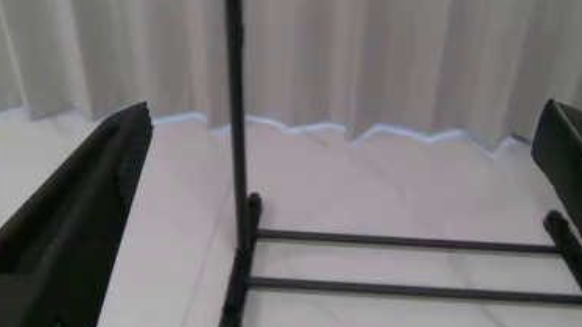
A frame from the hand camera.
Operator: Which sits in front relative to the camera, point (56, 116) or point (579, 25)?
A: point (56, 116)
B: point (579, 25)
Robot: B
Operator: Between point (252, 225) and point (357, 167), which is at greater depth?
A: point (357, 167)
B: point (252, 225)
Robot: A
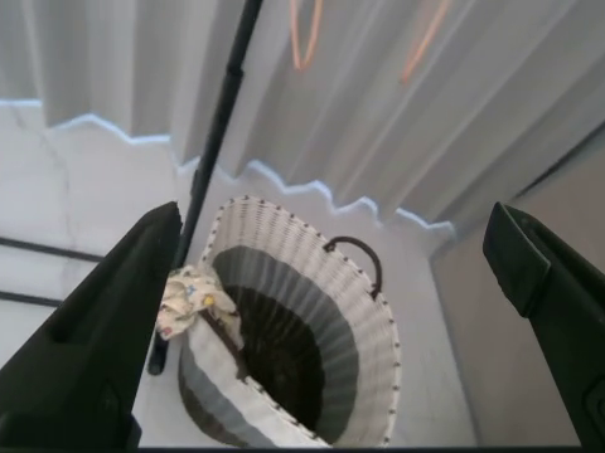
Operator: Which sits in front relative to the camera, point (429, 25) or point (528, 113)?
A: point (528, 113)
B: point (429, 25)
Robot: B
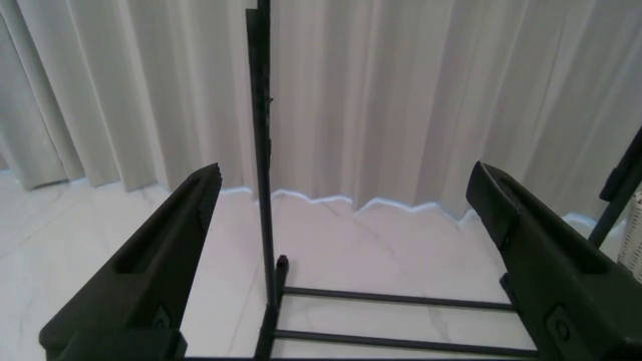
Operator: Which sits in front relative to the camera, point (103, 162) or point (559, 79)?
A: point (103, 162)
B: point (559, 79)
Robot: B
